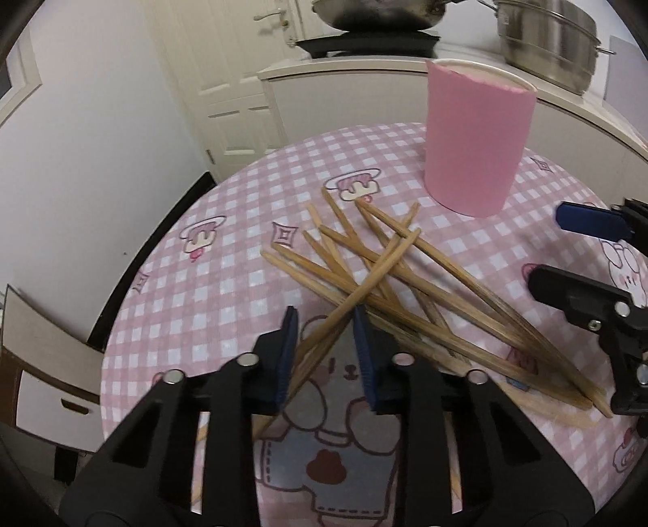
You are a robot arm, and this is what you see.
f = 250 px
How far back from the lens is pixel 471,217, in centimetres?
about 17.6 cm
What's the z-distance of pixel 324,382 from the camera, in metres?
about 0.124 m
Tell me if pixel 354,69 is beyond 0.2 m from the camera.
yes
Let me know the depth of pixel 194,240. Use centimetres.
about 21.5 cm
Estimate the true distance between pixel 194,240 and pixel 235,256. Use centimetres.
about 5.9 cm
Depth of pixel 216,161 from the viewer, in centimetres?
about 144.5 cm
